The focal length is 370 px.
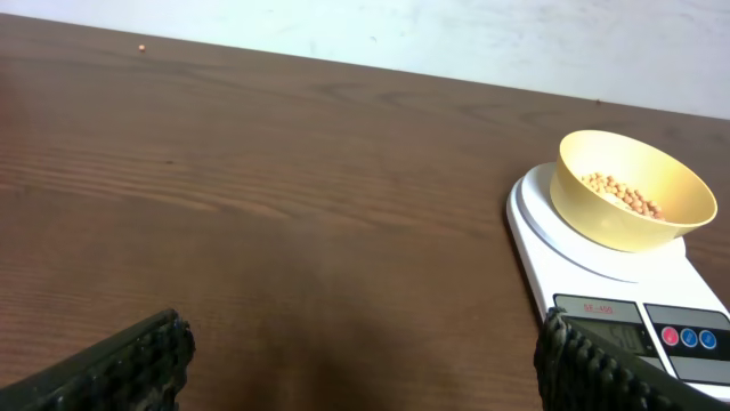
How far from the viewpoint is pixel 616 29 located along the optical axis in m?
0.542

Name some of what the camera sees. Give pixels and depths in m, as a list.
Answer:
- lone bean (140, 46): 0.518 m
- scale (593, 263): 0.285 m
- bowl (631, 190): 0.342 m

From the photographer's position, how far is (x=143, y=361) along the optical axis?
8.0cm

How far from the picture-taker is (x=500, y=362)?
249 millimetres

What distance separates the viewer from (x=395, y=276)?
0.288m

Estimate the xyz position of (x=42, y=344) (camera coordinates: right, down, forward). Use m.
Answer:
(-0.189, 0.080, 0.213)

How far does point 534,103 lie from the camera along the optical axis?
0.574 m

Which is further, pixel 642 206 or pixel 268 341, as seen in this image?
pixel 642 206

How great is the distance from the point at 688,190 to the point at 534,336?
0.185 m

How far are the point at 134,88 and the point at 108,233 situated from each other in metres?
0.235

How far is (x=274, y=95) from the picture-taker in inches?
18.45

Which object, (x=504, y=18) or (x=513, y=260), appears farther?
(x=504, y=18)

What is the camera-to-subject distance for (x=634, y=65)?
57.9cm

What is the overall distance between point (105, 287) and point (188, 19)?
450 millimetres

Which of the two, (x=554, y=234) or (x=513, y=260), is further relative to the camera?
(x=513, y=260)

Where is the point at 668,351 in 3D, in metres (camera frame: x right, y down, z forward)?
(0.209, 0.101, 0.255)

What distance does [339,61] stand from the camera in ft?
1.903

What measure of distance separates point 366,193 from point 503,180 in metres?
0.158
